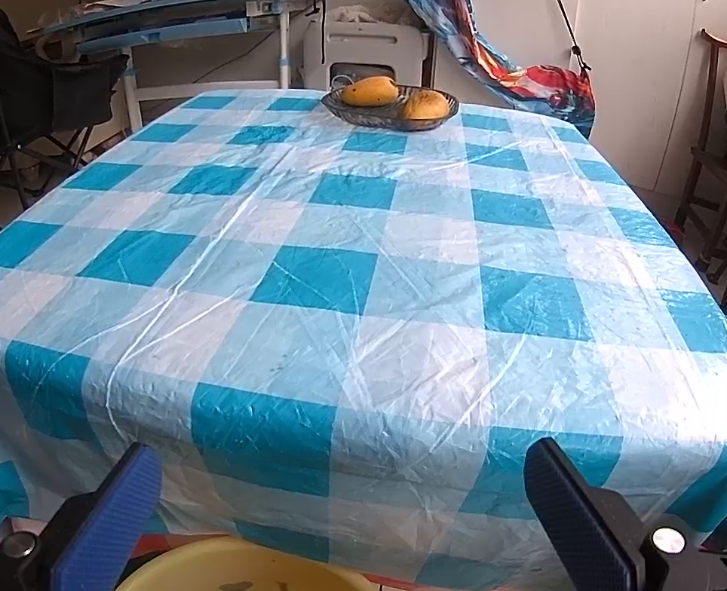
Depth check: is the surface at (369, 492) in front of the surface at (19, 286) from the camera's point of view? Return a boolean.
true

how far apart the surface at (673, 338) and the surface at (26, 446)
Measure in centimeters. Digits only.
36.0

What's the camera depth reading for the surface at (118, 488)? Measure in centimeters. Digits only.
8.3

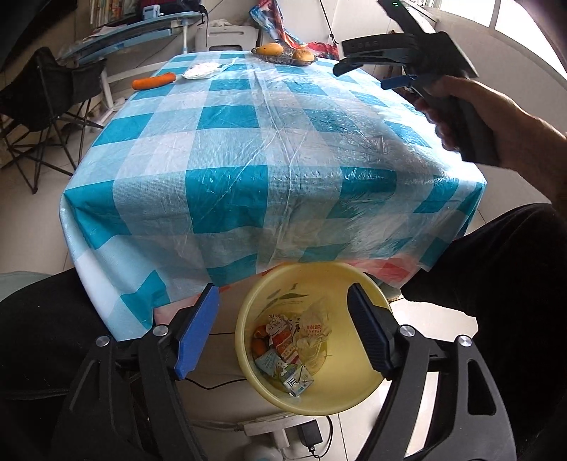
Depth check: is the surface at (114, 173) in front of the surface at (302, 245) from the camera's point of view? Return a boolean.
true

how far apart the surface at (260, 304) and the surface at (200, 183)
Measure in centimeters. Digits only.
23.8

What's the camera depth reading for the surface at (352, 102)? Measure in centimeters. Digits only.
26.0

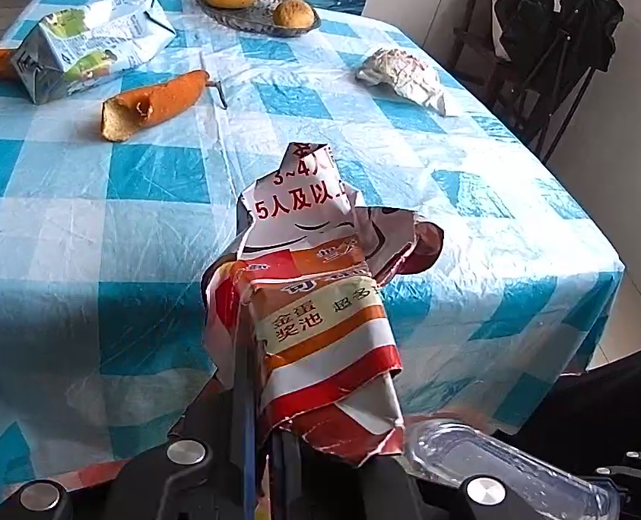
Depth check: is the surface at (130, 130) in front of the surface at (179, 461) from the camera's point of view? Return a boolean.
false

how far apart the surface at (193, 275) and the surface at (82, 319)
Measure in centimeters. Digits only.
5.2

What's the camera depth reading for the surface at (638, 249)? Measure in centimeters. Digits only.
121.2

